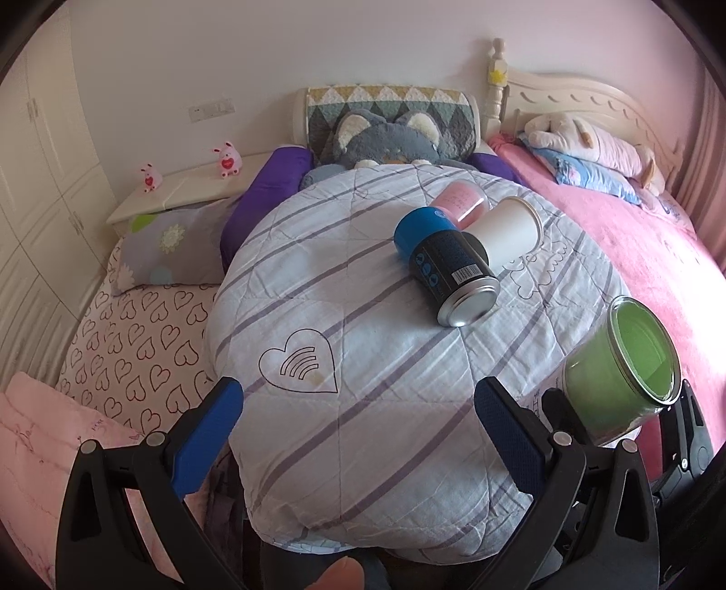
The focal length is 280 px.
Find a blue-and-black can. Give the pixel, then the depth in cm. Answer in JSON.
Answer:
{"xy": [443, 261], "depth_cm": 22.8}

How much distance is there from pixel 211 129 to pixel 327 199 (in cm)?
118.8

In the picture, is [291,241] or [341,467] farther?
[291,241]

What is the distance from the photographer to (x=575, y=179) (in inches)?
30.79

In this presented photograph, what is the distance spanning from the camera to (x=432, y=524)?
0.142m

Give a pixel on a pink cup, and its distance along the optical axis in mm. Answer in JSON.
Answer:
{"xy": [458, 202], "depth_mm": 295}

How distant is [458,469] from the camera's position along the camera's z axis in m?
0.165

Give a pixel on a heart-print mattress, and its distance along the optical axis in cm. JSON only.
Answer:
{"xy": [132, 336], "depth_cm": 75.5}

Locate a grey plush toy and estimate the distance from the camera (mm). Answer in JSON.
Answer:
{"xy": [386, 141], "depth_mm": 843}

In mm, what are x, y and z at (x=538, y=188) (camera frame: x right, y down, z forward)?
(630, -383, 763)

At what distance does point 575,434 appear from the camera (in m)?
0.095

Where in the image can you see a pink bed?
[645, 254]

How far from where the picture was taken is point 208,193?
3.248ft

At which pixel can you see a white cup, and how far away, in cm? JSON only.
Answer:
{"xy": [508, 232], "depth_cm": 26.4}

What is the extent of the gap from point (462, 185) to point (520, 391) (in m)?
0.245

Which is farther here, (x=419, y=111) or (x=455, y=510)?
(x=419, y=111)

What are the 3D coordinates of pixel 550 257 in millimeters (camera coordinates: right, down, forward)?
(260, -55, 308)

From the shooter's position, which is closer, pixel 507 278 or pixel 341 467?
pixel 341 467

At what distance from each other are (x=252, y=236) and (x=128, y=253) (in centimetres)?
97.1

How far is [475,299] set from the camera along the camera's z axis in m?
0.216

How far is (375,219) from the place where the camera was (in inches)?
14.19

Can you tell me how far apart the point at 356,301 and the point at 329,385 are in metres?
0.089

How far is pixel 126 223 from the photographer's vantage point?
40.42 inches
